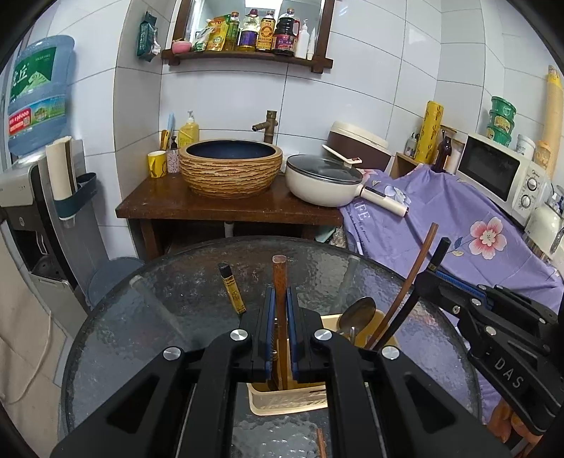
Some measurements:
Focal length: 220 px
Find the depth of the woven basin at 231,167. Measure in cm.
I'd estimate 61.8 cm.

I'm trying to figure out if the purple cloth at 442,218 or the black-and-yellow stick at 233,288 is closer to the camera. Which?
The black-and-yellow stick.

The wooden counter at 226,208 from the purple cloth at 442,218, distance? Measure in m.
About 0.827 m, straight-line.

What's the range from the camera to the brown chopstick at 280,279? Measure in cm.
The brown chopstick at 280,279 sits about 13.2 cm away.

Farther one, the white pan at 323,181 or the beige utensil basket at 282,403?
The white pan is the more distant one.

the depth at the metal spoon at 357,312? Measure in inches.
Somewhere near 7.3 in.

